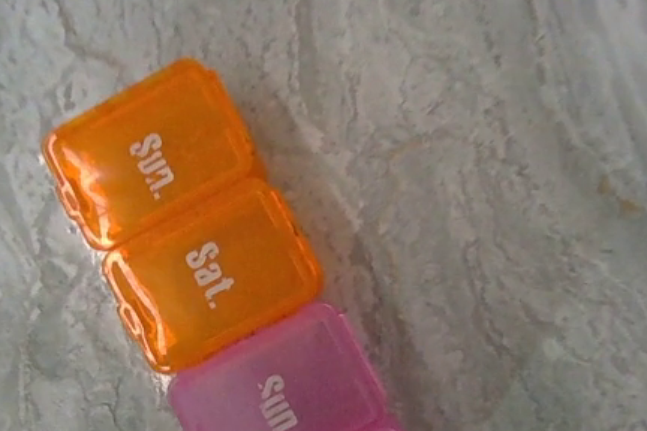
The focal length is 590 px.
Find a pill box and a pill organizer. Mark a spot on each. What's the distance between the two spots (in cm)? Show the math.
Pill box: pixel (214, 274), depth ≈ 11.9 cm
Pill organizer: pixel (168, 141), depth ≈ 12.1 cm
Difference across the image ≈ 2.9 cm
Depth difference = 12.1 - 11.9 = 0.2 cm
Distance = sqrt(difference across the image^2 + depth difference^2) = sqrt(2.9^2 + 0.2^2) = 2.9 cm
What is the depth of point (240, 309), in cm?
11.9
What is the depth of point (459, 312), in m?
0.140
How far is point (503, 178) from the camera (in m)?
0.142
